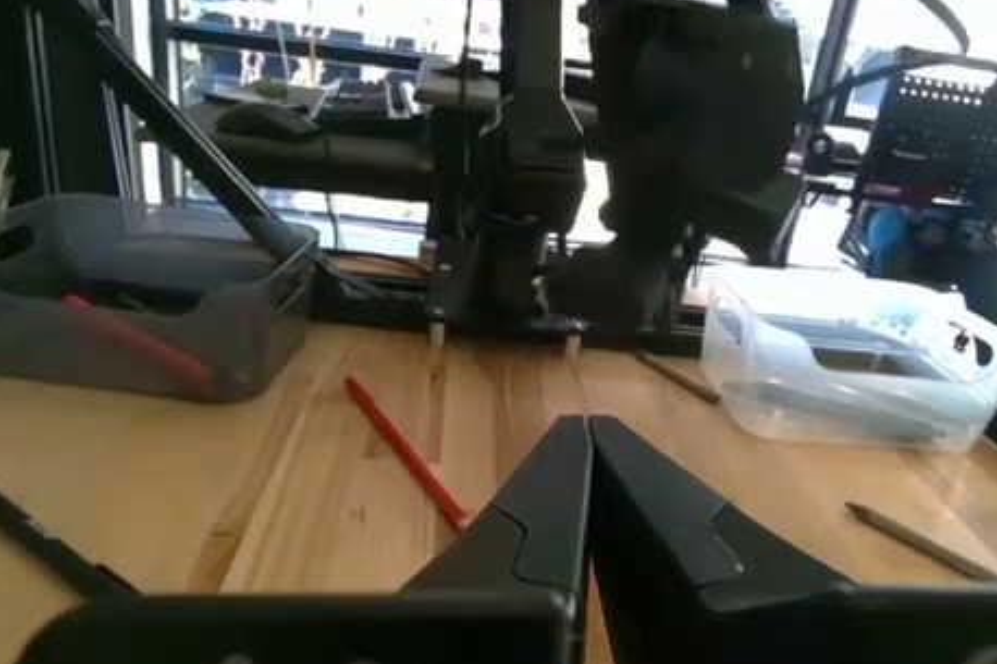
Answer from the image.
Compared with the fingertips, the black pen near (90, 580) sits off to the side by 187 mm left.
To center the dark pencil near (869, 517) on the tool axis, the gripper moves 187 mm right and 192 mm down.
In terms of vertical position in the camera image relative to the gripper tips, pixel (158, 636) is further down.
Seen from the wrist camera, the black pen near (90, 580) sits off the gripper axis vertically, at 140 mm down.
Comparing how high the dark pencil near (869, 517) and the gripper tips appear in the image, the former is lower.
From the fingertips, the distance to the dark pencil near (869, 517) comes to 362 mm.
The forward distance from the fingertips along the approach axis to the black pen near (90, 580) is 131 mm.
